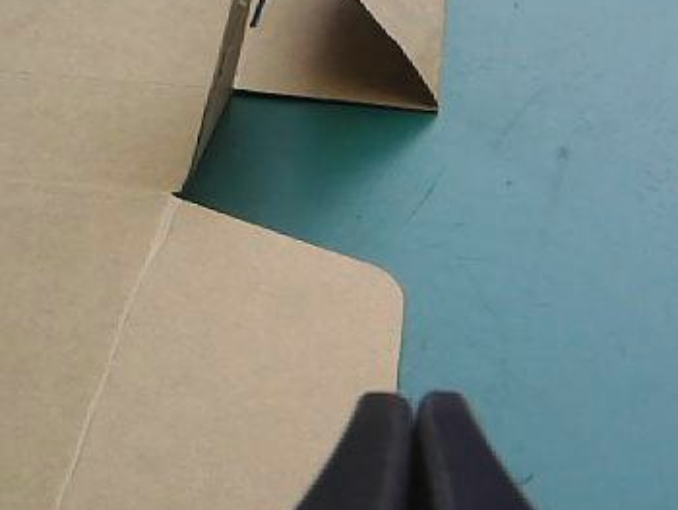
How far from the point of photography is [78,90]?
0.468 metres

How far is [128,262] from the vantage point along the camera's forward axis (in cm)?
38.1

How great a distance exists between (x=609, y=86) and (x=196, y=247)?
237 millimetres

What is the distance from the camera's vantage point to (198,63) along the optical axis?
490mm

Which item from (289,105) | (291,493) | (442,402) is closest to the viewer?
(442,402)

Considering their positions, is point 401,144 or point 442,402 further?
point 401,144

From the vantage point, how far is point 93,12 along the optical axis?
523mm

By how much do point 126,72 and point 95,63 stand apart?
0.061 ft

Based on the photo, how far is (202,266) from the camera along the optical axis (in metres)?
0.380

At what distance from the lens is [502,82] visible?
48.8cm

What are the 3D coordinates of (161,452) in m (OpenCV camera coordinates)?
(-0.057, 0.063, 0.317)

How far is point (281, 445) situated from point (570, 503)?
95mm

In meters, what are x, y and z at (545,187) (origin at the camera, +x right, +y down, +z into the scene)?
(0.093, -0.031, 0.426)

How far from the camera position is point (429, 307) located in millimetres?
369

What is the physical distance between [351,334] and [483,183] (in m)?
0.111

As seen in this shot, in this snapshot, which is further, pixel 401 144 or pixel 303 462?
pixel 401 144

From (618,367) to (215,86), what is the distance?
0.229 meters

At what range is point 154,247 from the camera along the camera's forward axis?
38.8cm

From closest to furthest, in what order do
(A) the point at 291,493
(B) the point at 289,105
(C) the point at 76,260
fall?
(A) the point at 291,493, (C) the point at 76,260, (B) the point at 289,105

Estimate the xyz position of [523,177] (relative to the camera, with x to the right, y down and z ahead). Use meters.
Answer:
(0.084, -0.035, 0.430)

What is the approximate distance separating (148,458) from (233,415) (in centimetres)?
3.0

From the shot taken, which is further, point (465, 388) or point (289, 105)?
point (289, 105)

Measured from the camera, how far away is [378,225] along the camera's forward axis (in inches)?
15.89
